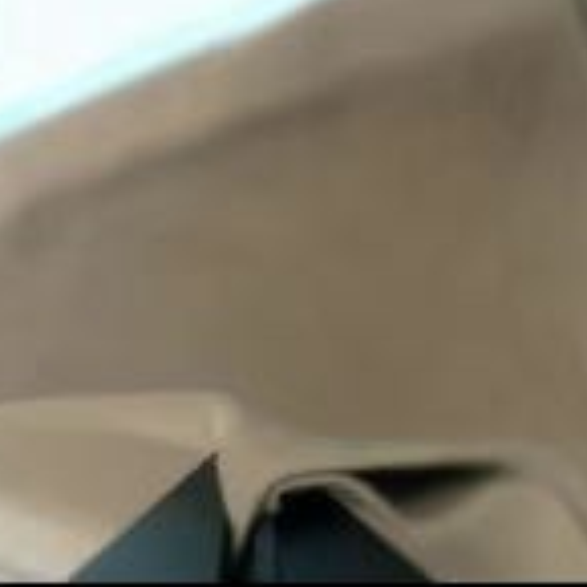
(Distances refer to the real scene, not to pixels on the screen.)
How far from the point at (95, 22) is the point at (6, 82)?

about 5.1 cm

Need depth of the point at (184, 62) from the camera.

about 25.0 cm

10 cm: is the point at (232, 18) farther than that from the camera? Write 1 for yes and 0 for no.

1

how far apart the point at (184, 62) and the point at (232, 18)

about 2.1 cm

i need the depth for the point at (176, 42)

about 25.0 cm

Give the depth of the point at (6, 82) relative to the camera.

about 30.0 cm

